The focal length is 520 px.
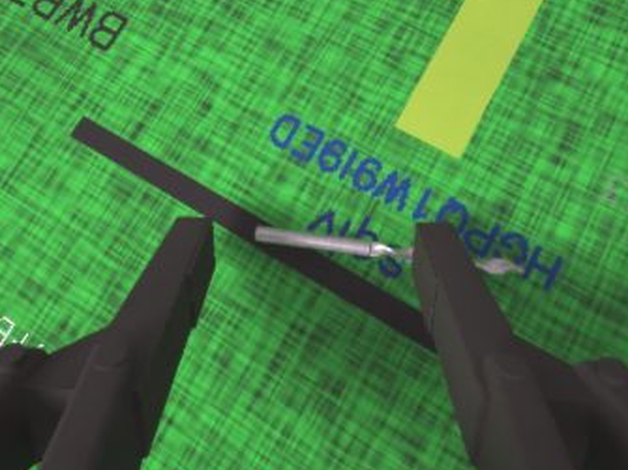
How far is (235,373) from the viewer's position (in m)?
0.138

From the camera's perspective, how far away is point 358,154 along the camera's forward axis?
5.49 inches

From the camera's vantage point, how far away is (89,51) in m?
0.152

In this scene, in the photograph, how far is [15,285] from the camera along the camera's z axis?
5.79 inches

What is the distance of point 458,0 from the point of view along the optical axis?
0.461 feet

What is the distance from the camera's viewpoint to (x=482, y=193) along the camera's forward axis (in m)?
0.135

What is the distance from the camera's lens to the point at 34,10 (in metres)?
0.156
